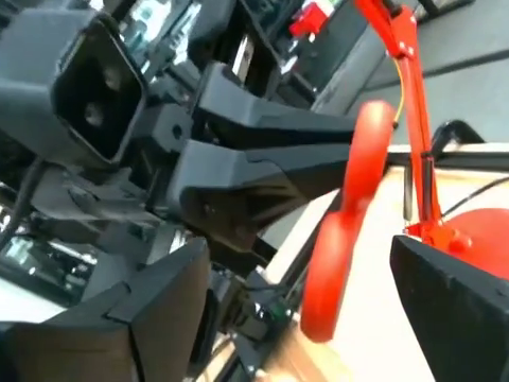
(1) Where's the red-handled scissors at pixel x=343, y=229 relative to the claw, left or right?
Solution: Right, as far as I can tell.
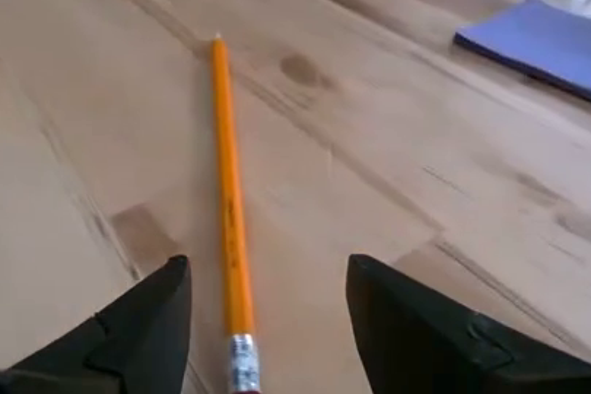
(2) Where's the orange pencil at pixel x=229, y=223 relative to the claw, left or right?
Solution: Left, as far as I can tell.
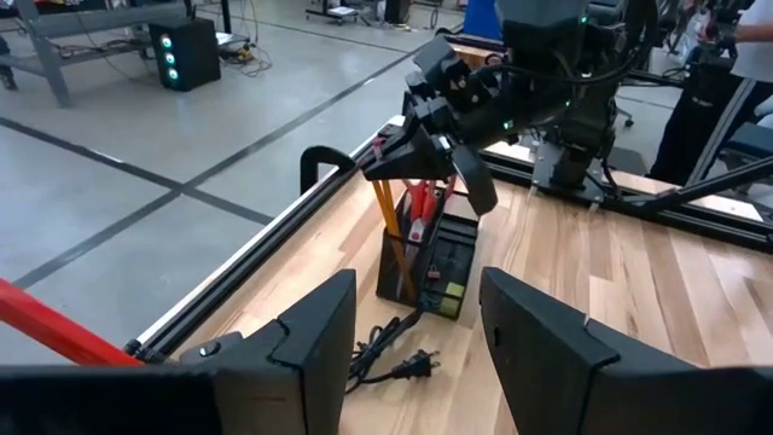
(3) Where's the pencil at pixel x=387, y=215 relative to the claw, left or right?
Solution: Left, as far as I can tell.
